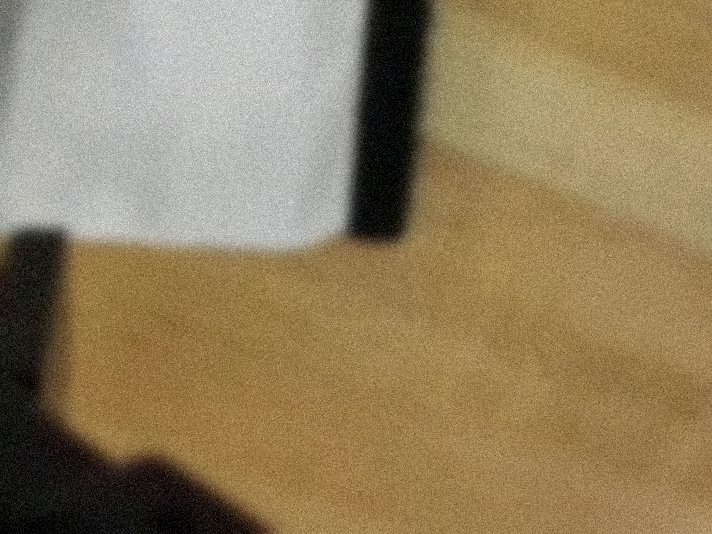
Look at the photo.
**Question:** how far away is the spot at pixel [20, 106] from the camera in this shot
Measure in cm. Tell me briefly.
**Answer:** Maybe 22.6 centimeters.

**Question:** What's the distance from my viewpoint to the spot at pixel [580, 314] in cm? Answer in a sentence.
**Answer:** I'd say 26.8 centimeters.

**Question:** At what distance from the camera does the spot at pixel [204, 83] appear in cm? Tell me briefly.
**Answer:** Looks like 23.2 centimeters.

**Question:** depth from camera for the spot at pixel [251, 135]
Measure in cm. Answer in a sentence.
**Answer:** It's roughly 23.4 centimeters from the lens.

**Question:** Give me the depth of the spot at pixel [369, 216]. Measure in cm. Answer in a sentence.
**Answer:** It's 24.1 centimeters away.

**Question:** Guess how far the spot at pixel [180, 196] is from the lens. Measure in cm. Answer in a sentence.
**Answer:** That's 23.2 centimeters.

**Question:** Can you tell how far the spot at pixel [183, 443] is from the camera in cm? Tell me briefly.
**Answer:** Somewhere near 25.4 centimeters.

